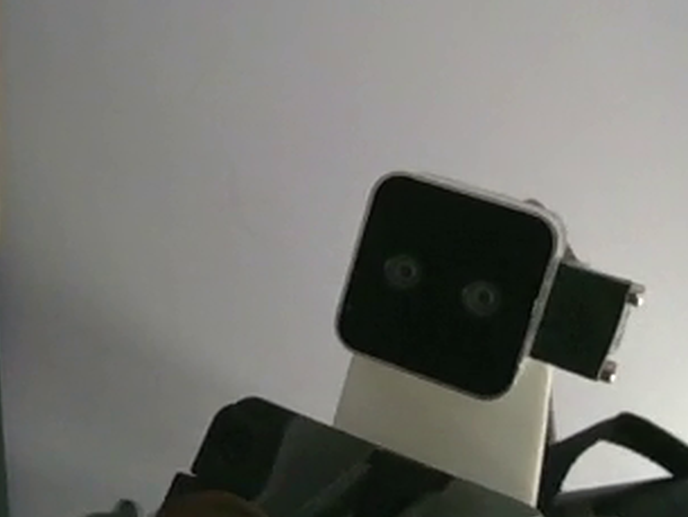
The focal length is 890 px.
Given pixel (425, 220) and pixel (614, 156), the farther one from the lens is pixel (614, 156).
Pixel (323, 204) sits 0.777 m from the camera.
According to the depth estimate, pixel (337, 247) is 0.776 m from the camera.
